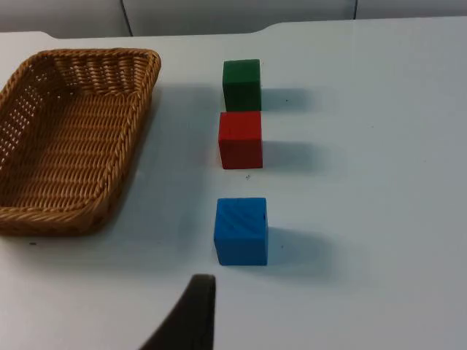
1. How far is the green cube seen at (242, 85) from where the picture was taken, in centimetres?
56.6
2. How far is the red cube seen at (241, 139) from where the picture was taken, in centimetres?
50.2
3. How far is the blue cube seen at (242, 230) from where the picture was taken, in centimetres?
41.8
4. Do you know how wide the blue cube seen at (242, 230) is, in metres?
0.050
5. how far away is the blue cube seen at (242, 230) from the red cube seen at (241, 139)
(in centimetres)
12.7
